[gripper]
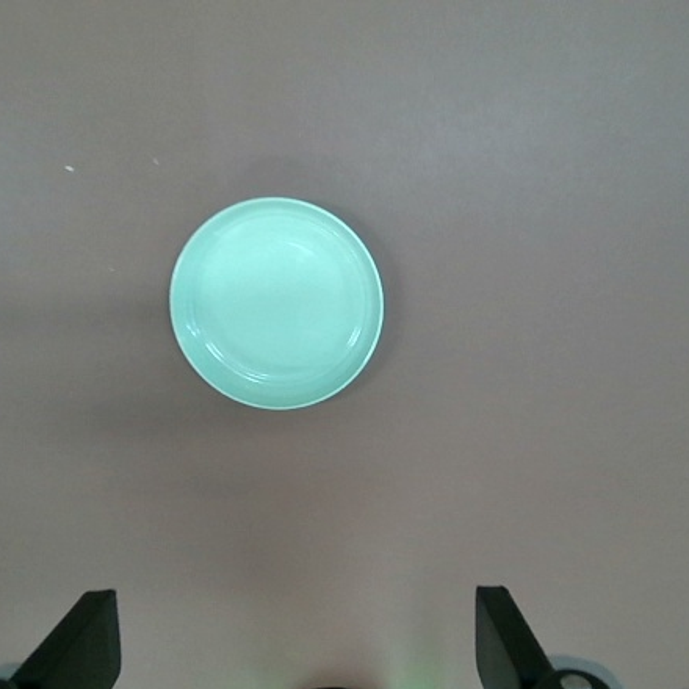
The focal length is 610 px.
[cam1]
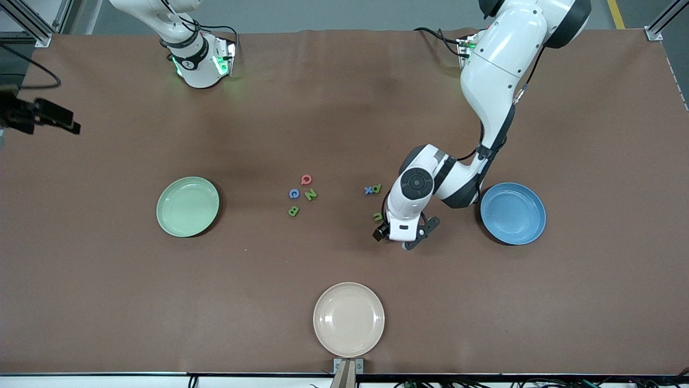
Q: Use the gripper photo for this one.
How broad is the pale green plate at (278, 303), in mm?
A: The span of the pale green plate at (278, 303) from edge to edge is 199 millimeters.
